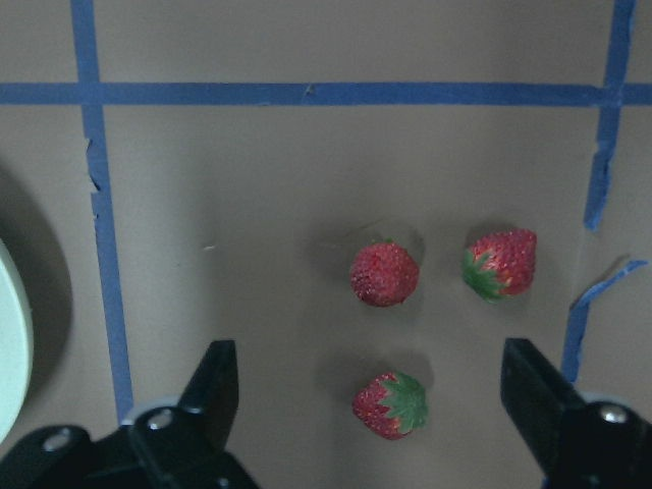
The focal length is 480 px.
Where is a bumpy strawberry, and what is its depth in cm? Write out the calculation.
Location: (499, 264)
Endpoints: (463, 265), (534, 265)
Size in the image = 534 − 463 = 71 px
Real size ≈ 3.1 cm
Distance = focal length × real size ÷ size in the image = 480 × 3.1 ÷ 71 = 21.0 cm
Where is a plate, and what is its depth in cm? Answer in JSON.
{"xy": [16, 340], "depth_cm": 22.9}
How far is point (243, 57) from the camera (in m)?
0.212
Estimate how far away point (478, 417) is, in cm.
26.0
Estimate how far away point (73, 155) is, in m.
0.223
